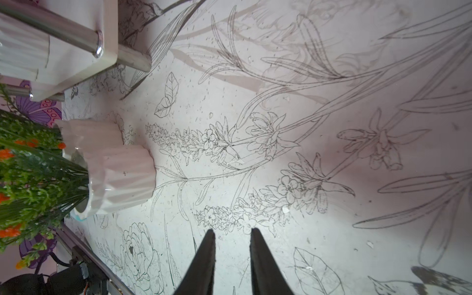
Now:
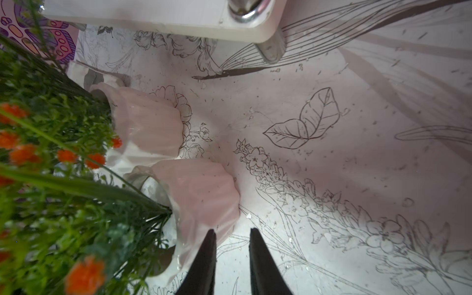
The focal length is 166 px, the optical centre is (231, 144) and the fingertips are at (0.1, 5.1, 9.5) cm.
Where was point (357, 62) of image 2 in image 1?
[177, 52]
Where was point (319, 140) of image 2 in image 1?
[174, 103]
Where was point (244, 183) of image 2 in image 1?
[153, 150]
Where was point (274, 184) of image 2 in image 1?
[165, 141]
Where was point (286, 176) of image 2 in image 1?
[168, 133]
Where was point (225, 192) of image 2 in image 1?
[136, 156]
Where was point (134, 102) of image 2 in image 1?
[77, 124]
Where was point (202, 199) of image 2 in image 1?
[107, 157]
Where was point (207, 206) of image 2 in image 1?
[112, 161]
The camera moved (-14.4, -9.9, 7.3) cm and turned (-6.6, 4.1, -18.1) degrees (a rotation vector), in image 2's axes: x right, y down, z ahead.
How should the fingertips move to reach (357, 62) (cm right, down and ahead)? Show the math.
Same point in image 1: (177, 52)
Lens distortion: small
With the camera's turn undone = (177, 52) rotated by (6.6, -4.1, 18.1) degrees = (197, 7)
Parallax in x = 197 - 357 = -160 px
Pixels from centre = 197 - 231 = -34 px
Depth = (focal length · move right - pixels from centre · move ahead) / parallax = (166 · (-14.4) - (-34) · 7.3) / (-160) = (-2390.4 - (-248.2)) / (-160) = -2142.2 / (-160) = 13.4 cm
Right of the camera ≈ 10.2 cm
Down from the camera ≈ -6.2 cm
Offset = (right, down, depth) - fingertips = (10.2, -6.2, 13.4) - (0.1, 5.1, 9.5) = (10.1, -11.3, 3.9) cm
Would the fingertips close on that exact spot? no
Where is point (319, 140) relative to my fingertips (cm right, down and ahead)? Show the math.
Same point in image 1: (174, 103)
Lens distortion: small
With the camera's turn undone = (174, 103) rotated by (6.6, -4.1, 18.1) degrees = (178, 62)
Parallax in x = 178 - 319 = -141 px
Pixels from centre = 178 - 231 = -53 px
Depth = (focal length · move right - pixels from centre · move ahead) / parallax = (166 · (-14.4) - (-53) · 7.3) / (-141) = (-2390.4 - (-386.9)) / (-141) = -2003.5 / (-141) = 14.2 cm
Right of the camera = (x - centre x) · depth / focal length = (319 - 231) · 14.2 / 166 = 7.5 cm
Down from the camera = (y - centre y) · depth / focal length = (140 - 144) · 14.2 / 166 = -0.3 cm
Offset = (right, down, depth) - fingertips = (7.5, -0.3, 14.2) - (0.1, 5.1, 9.5) = (7.4, -5.4, 4.7) cm
Would the fingertips close on that exact spot? no
